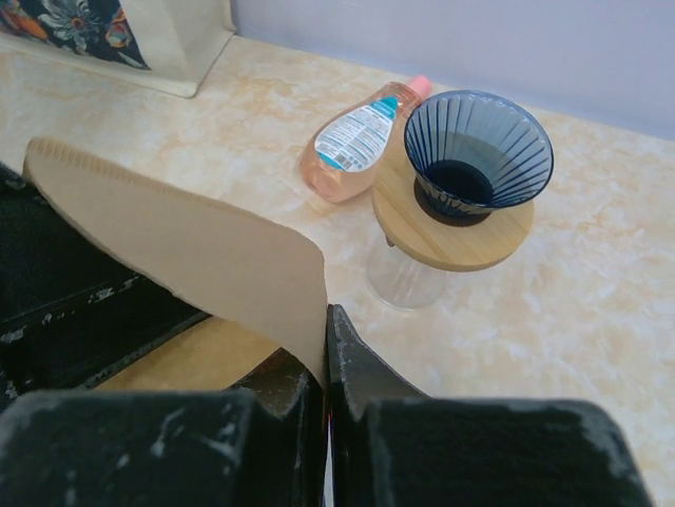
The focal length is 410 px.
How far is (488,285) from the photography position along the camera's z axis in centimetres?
43.3

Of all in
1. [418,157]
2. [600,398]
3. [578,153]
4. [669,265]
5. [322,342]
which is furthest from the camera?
[578,153]

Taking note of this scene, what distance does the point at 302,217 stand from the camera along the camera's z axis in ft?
1.498

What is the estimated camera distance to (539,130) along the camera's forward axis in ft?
0.878

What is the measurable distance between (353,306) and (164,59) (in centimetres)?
37.1

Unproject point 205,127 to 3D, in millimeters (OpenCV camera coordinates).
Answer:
(-163, -159, 506)

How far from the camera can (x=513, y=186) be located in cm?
27.9

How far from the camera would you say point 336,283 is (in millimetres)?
423

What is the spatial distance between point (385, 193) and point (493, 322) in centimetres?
20.0

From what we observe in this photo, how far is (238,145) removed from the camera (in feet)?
1.629

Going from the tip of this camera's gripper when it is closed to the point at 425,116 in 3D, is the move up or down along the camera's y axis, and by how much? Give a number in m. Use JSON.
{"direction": "up", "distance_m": 0.114}

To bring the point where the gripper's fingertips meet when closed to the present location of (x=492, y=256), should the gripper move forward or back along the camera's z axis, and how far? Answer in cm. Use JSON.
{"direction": "forward", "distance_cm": 13.3}

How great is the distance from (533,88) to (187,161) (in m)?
0.457

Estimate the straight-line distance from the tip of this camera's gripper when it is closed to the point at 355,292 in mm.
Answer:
273

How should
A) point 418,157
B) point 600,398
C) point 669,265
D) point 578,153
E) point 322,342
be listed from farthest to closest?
point 578,153, point 669,265, point 600,398, point 418,157, point 322,342

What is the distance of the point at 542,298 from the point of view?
430mm

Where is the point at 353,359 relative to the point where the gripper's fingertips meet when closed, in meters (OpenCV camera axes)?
(0.007, 0.003, -0.055)

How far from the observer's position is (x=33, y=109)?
0.503m

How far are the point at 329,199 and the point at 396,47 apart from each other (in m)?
0.252

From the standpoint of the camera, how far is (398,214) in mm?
292

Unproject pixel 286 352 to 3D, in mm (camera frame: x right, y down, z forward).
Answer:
(-12, 23, 99)

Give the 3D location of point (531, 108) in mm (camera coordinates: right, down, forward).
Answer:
(263, -201, 556)

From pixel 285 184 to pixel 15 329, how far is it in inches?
14.84

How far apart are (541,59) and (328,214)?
337 mm

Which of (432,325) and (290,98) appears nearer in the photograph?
(432,325)

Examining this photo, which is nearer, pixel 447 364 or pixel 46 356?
pixel 46 356

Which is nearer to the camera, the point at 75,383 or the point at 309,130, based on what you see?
the point at 75,383
